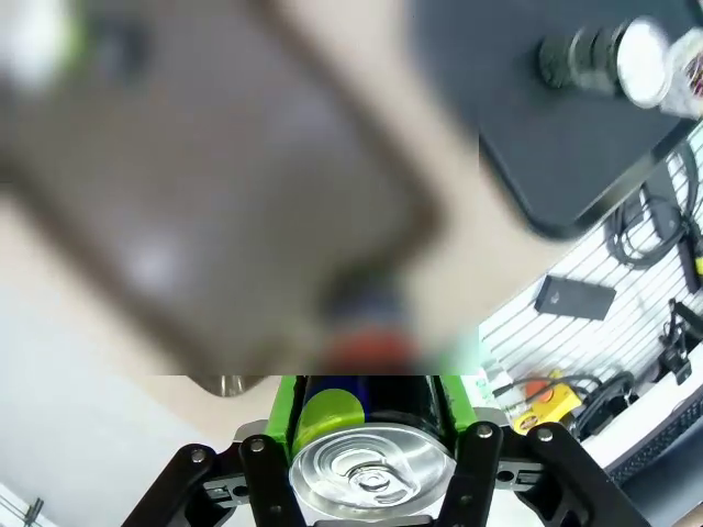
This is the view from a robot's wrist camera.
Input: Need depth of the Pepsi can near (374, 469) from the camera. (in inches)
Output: 4.2 inches or so.
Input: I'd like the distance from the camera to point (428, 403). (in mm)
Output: About 115 millimeters.
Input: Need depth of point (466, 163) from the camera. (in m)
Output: Estimated at 0.316 meters.
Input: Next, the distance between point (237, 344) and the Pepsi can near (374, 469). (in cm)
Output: Best guess: 29.9 centimeters.
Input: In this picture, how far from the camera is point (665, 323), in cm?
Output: About 56.5 centimeters.
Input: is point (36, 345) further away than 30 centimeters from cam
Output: Yes.
